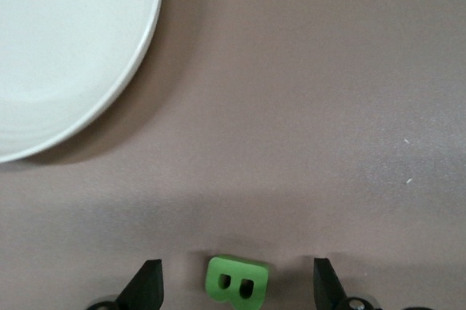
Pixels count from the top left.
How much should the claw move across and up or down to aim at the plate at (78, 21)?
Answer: 3.9 inches left / 5.5 inches up
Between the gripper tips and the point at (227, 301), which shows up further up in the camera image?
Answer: the gripper tips
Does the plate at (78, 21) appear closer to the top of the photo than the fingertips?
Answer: yes
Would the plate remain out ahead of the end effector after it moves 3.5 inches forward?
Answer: no
